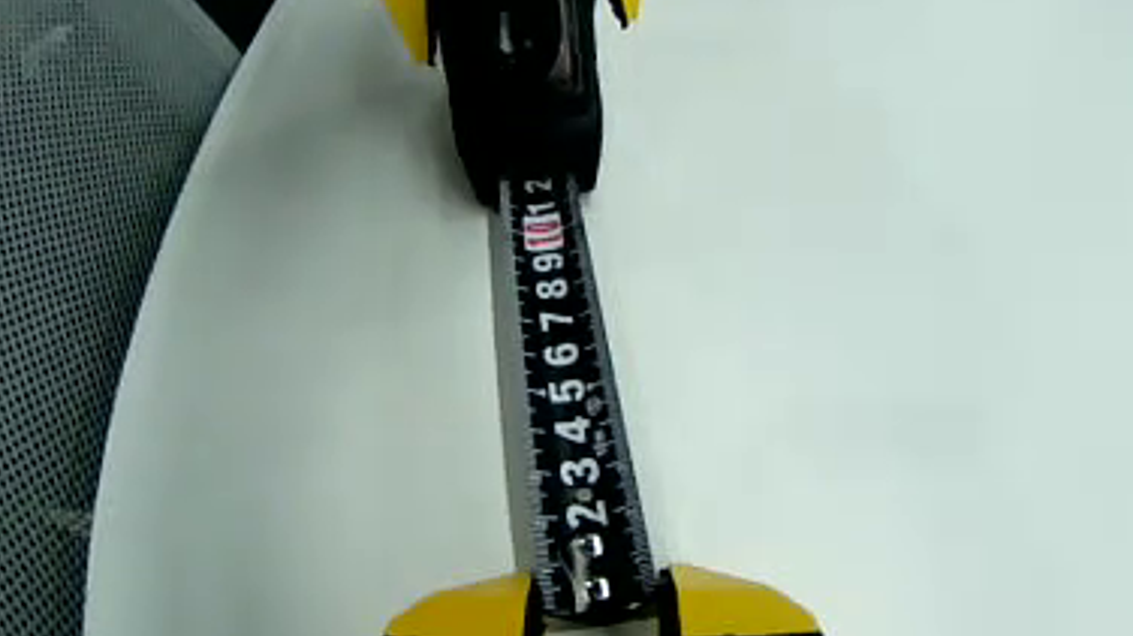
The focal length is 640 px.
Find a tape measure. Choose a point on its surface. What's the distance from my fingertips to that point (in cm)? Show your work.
Where the fingertips would meet: at (627, 565), depth ≈ 12.5 cm
Tape measure: at (592, 568), depth ≈ 11.8 cm
Ahead = object depth - fingertip depth = 11.8 - 12.5 = -0.7 cm
Right of the fingertips ≈ -0.7 cm
Down from the fingertips ≈ -0.3 cm
Straight-line distance = sqrt(ahead^2 + right^2 + down^2) = sqrt((-0.7)^2 + (-0.7)^2 + (-0.3)^2) = 1.0 cm
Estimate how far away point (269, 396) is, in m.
0.156
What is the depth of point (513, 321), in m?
0.170
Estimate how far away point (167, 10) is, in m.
0.239
